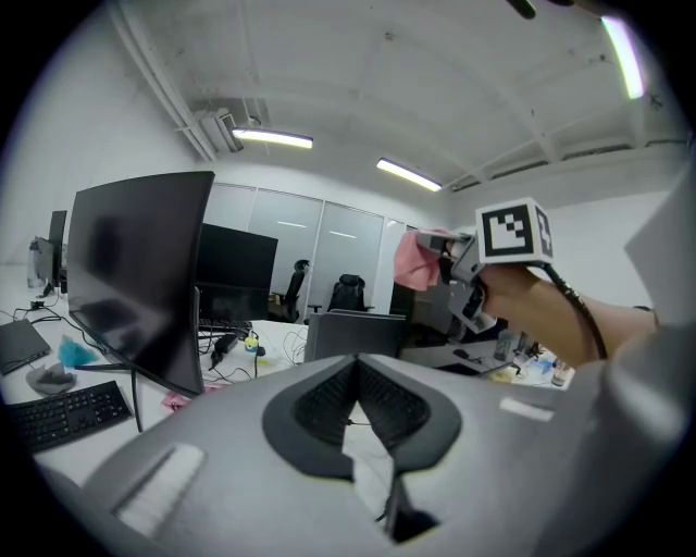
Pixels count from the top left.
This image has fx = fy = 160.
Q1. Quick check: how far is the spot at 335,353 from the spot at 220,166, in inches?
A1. It comes to 144.3 in.

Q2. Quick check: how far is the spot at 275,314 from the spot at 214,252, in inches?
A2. It comes to 55.8 in.

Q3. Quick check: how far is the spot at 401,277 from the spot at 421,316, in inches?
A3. It comes to 3.6 in.

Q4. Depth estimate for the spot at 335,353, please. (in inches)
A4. The spot at 335,353 sits about 15.9 in away.

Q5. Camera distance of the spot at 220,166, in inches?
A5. It's 86.3 in away.

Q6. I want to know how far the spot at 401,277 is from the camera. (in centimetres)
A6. The spot at 401,277 sits about 29.4 cm away.

